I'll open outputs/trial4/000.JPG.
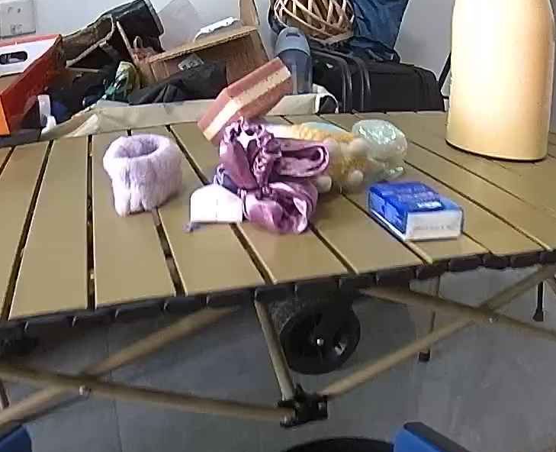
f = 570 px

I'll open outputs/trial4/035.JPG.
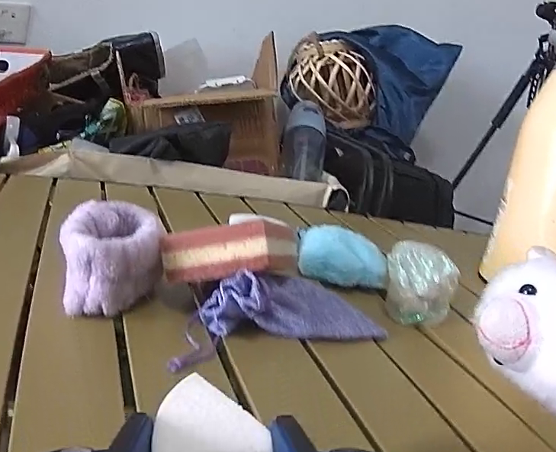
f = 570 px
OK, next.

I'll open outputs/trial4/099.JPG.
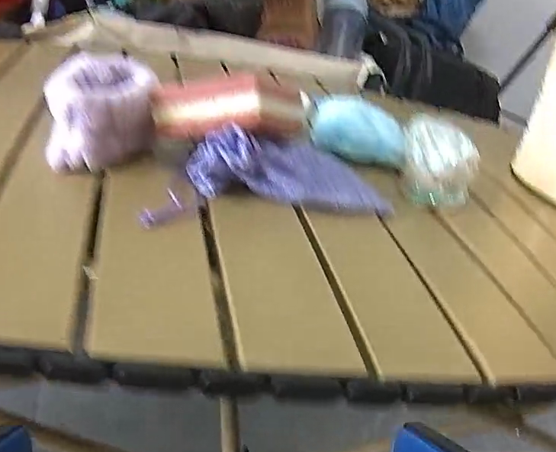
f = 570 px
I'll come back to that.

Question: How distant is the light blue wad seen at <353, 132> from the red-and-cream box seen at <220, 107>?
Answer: That's roughly 6.5 inches.

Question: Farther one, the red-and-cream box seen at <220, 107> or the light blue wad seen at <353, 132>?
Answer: The light blue wad is the more distant one.

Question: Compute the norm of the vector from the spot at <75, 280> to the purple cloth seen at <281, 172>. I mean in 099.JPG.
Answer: Looks like 6.3 inches.

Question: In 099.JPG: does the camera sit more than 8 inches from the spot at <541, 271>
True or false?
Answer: True

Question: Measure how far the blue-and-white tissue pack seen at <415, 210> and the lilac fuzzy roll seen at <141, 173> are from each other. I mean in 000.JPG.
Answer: About 9.4 inches, straight-line.

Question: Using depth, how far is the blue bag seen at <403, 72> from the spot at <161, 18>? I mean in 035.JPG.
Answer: My estimate is 21.2 inches.

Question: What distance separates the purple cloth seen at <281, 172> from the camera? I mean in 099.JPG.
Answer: Estimated at 14.1 inches.

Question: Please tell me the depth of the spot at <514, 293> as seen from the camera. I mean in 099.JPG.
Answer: I'd estimate 13.2 inches.

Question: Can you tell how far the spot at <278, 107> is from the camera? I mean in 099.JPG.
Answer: That's 14.4 inches.

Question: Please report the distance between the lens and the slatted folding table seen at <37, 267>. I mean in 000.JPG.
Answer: Maybe 16.3 inches.

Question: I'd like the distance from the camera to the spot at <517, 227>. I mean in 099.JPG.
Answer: About 17.3 inches.

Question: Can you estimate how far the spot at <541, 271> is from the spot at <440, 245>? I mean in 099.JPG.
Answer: It comes to 3.3 inches.

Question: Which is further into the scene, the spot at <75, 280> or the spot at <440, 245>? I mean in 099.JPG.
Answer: The more distant is the spot at <440, 245>.

